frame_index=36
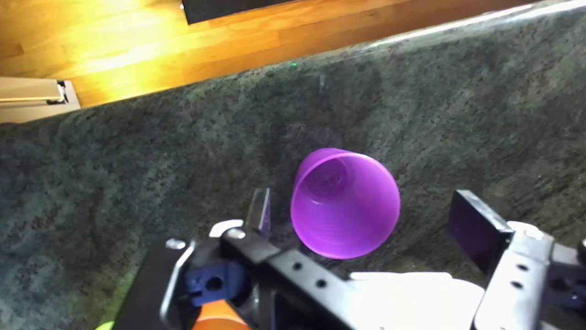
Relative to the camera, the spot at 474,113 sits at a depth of 31.0 cm.
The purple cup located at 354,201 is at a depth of 29.2 cm.
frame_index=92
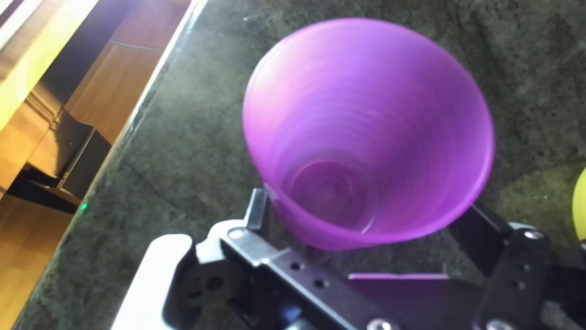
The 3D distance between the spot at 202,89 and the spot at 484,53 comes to 18.6 cm.
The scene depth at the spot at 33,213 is 101.9 cm.
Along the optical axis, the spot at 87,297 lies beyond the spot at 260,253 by 5.4 cm.
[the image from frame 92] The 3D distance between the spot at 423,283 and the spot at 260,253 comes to 4.8 cm.
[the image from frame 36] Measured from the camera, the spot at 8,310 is 31.9 cm away.
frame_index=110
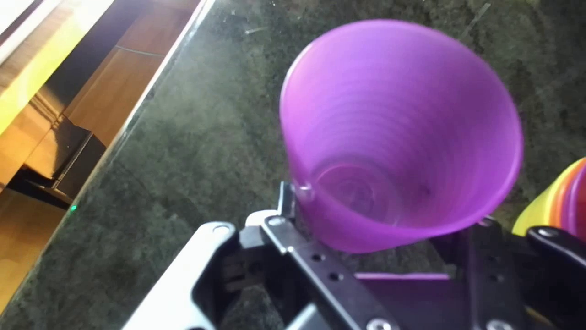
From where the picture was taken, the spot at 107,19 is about 44.9 cm away.
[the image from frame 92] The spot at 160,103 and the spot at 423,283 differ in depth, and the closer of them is the spot at 423,283.
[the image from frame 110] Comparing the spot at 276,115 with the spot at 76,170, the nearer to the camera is the spot at 276,115.
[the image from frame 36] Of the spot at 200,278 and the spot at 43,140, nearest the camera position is the spot at 200,278.
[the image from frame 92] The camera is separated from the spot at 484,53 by 22.4 cm.
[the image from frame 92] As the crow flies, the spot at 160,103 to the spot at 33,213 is 110.5 cm.
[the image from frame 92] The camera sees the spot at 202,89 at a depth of 20.1 cm.
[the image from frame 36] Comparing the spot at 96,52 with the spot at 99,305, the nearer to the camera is the spot at 99,305.
